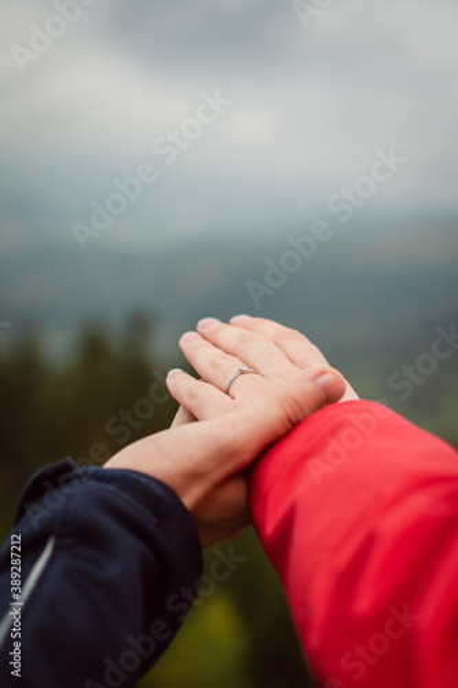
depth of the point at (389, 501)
599 mm.

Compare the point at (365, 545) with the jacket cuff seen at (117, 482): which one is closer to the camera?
The point at (365, 545).

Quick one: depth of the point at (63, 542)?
649 mm.

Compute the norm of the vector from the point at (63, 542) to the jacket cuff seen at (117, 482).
63 mm.

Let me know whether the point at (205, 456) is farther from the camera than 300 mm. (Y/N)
Y.

